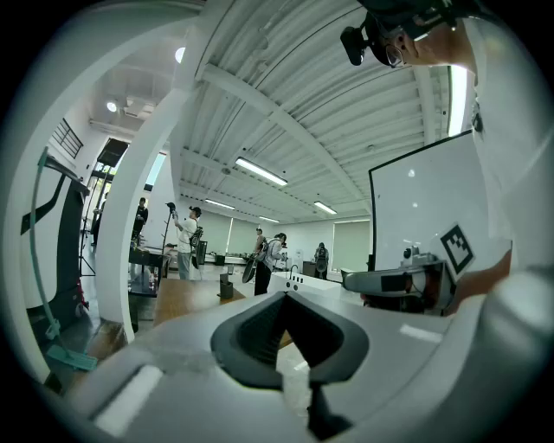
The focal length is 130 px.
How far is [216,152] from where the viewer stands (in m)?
2.40

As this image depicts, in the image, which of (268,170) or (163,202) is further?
(163,202)

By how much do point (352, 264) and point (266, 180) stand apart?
400.5 cm

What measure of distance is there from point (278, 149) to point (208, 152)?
1546 millimetres

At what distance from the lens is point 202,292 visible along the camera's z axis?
2.658 feet

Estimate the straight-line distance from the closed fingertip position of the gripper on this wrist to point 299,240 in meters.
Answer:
5.83

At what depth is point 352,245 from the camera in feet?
14.22

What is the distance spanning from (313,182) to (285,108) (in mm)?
1954

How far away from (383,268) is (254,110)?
2.26 m

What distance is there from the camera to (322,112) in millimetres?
1387

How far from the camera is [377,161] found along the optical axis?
6.476 feet

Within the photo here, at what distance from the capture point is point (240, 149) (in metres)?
2.07

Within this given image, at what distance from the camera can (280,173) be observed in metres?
2.94

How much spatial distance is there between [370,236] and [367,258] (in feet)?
2.43

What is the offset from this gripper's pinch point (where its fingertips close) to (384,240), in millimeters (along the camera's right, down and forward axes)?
(574, 34, 504)

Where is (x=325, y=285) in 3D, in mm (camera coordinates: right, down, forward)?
(803, 1107, 2158)

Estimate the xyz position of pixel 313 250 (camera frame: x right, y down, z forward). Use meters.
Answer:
(1.395, 1.087, 5.301)

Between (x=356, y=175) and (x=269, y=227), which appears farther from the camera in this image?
(x=269, y=227)

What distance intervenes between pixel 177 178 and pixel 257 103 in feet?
11.36

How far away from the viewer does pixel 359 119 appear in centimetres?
134.2

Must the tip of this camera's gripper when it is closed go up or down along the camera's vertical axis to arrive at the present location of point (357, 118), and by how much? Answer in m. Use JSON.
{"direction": "up", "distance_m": 1.501}

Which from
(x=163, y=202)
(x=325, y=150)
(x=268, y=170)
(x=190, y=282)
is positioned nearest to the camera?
(x=190, y=282)

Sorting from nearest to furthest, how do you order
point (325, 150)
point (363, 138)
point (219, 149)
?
point (363, 138) → point (325, 150) → point (219, 149)

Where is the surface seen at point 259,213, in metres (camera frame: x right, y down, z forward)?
(-0.945, -0.505, 5.801)

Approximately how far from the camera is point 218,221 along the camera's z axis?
561.9cm

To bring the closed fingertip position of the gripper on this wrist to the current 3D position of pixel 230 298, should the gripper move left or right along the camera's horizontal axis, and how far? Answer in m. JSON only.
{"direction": "left", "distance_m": 0.358}

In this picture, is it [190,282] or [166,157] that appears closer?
[190,282]
